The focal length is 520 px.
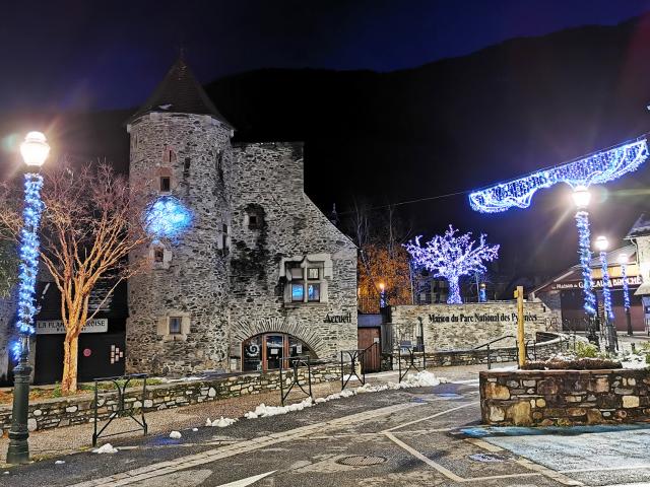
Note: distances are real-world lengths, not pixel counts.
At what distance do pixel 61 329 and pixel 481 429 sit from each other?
16.4 m

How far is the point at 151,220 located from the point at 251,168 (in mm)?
5349

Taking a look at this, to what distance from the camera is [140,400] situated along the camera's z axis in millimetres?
11508

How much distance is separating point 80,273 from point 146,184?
6607 millimetres

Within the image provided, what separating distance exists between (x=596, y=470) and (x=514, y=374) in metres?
2.84

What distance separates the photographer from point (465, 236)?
40.5m

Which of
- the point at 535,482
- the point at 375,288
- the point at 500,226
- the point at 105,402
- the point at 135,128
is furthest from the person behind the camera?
the point at 500,226

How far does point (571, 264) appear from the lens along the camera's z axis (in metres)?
48.5

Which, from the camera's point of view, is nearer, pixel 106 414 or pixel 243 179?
pixel 106 414

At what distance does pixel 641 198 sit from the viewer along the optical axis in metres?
39.4

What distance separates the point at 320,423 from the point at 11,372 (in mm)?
13379

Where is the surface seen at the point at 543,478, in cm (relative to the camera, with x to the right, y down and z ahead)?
(250, 269, 589)

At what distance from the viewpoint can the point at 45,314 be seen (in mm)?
19297

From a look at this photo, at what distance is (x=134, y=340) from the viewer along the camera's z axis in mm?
19703

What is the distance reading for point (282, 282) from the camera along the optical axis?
2208cm

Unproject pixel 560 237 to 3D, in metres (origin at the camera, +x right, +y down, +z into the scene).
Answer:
(24.54, -0.58, 53.81)

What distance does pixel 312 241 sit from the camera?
73.2 ft

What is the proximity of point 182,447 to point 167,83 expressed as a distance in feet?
57.9

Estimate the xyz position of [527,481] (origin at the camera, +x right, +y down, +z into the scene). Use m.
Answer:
(2.29, 2.69, 5.82)

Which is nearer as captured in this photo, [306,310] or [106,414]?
[106,414]

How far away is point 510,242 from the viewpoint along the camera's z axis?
60.7 meters

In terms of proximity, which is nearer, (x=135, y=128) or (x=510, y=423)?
(x=510, y=423)

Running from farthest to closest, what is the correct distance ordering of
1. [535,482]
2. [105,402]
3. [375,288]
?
[375,288], [105,402], [535,482]
